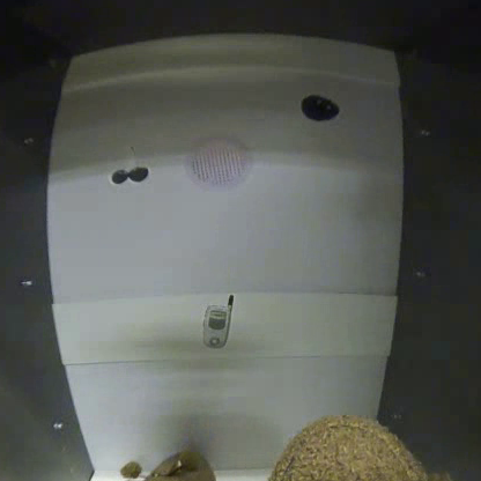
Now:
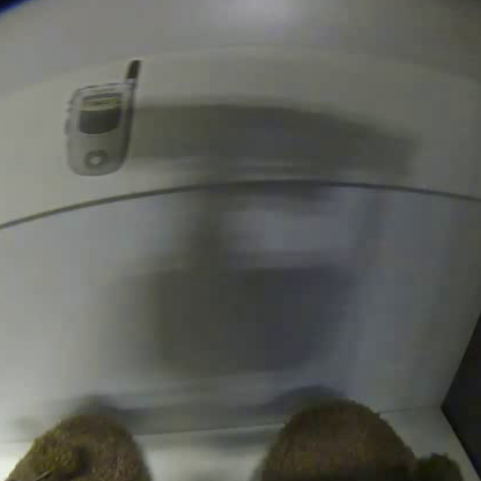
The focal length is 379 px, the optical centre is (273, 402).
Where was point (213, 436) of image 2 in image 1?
[247, 472]
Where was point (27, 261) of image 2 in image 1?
[178, 378]
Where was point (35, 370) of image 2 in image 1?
[164, 428]
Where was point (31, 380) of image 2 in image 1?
[159, 433]
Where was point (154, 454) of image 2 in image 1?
[218, 478]
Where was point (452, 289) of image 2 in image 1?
[361, 398]
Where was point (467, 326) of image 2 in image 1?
[372, 414]
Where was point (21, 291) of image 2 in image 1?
[171, 390]
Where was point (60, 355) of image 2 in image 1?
[181, 422]
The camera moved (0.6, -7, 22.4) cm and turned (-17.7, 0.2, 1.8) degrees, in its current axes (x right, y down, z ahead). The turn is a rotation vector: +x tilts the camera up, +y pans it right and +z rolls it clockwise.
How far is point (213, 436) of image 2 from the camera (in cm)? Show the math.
In image 1: (247, 472)
Lens distortion: too large to triangulate
Depth: about 22.5 cm
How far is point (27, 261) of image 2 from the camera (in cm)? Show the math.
In image 1: (178, 378)
Lens distortion: too large to triangulate
Depth: about 12.9 cm
